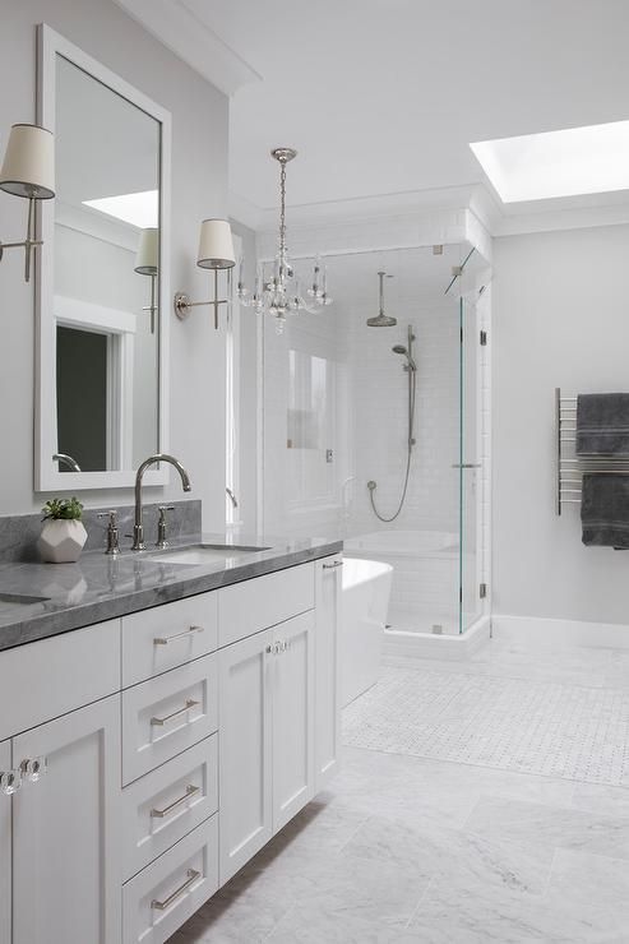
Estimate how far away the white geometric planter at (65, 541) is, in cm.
206.1
